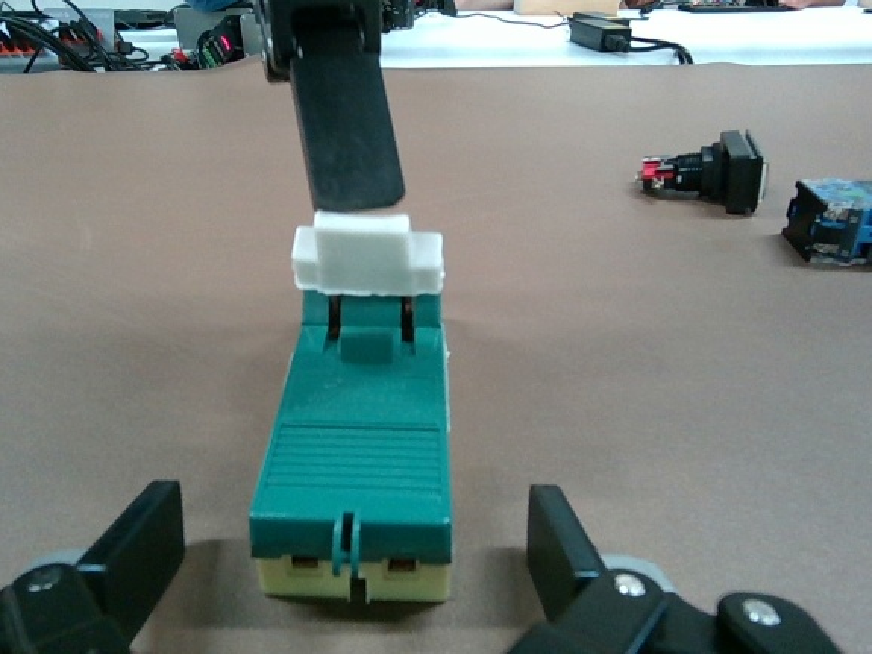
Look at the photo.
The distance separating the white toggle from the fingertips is 7.3 cm.
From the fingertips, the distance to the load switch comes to 3.7 cm.
